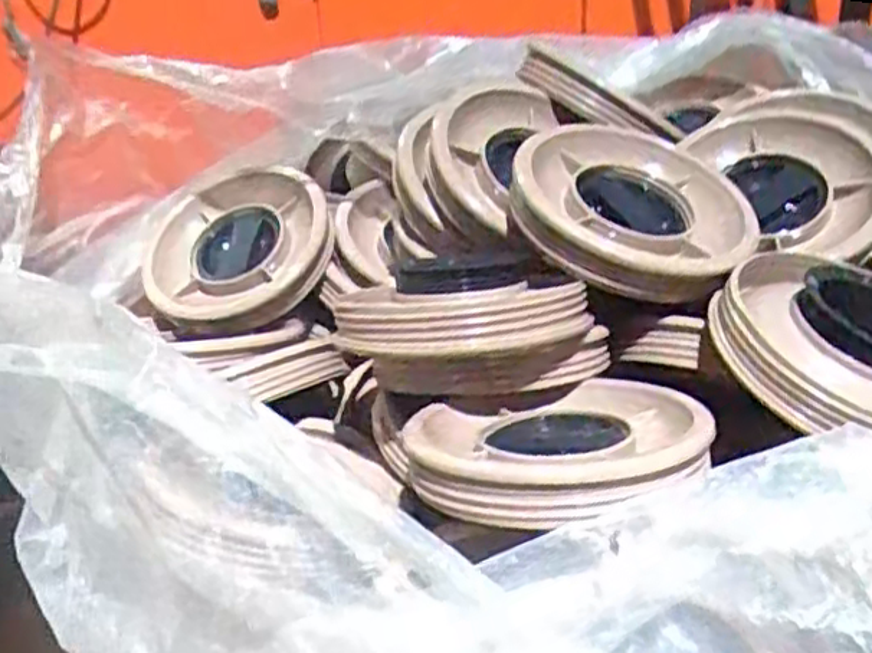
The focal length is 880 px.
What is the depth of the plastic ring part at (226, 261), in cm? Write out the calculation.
Edges: (145, 250), (333, 250)
Physical size ≈ 11.9 cm
Size in the image = 333 - 145 = 188 px
Depth = focal length × physical size / size in the image = 880 × 11.9 / 188 = 55.7 cm
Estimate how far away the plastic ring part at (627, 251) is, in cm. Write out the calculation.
Edges: (521, 143), (748, 257)
Physical size ≈ 12.8 cm
Size in the image = √((748 - 521)² + (257 - 143)²) = 254 px
Depth = focal length × physical size / size in the image = 880 × 12.8 / 254 = 44.3 cm
